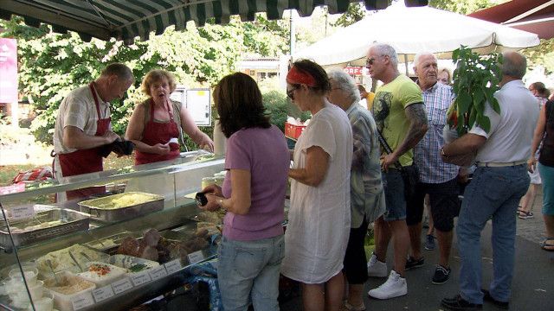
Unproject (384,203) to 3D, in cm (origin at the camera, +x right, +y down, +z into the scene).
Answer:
(82, 37, 328)

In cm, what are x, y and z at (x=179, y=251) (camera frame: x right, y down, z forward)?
(-58, 57, 255)

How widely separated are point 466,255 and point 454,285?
756 mm

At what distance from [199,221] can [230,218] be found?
0.86 m

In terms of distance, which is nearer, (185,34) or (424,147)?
(424,147)

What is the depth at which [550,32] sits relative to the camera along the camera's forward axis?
19.3 ft

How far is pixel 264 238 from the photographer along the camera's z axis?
7.22 ft

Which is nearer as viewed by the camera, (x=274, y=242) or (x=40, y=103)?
(x=274, y=242)

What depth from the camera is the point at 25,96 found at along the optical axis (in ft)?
39.7

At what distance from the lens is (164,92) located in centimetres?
392

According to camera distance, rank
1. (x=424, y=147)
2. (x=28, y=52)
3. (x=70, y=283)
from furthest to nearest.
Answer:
(x=28, y=52) > (x=424, y=147) > (x=70, y=283)

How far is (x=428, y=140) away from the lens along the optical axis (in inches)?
170

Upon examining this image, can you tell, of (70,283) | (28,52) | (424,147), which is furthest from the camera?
(28,52)

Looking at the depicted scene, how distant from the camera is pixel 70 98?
3330 mm

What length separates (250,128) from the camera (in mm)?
2109

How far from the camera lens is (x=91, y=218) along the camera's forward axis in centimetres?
232

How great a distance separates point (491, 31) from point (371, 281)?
353 cm

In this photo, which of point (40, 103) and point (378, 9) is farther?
point (40, 103)

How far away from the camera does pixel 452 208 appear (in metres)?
3.99

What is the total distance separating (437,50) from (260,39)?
9768 mm

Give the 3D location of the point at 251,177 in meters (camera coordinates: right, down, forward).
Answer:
(-0.13, 0.11, 2.11)

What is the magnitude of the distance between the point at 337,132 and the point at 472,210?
151cm

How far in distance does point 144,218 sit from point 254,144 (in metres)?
0.98
